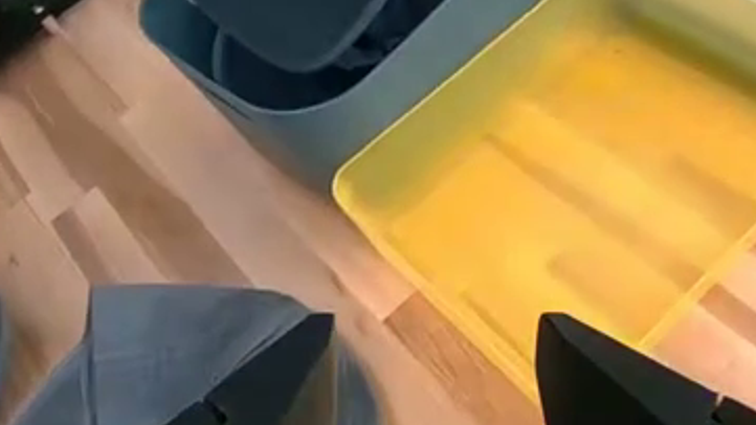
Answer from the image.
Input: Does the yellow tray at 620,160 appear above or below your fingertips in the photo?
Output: above
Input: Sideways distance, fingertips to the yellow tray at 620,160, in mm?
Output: right 139 mm
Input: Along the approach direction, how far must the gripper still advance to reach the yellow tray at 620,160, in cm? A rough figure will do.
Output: ~32 cm
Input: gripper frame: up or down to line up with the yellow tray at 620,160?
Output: down
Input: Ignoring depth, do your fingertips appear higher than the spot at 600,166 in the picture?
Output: no
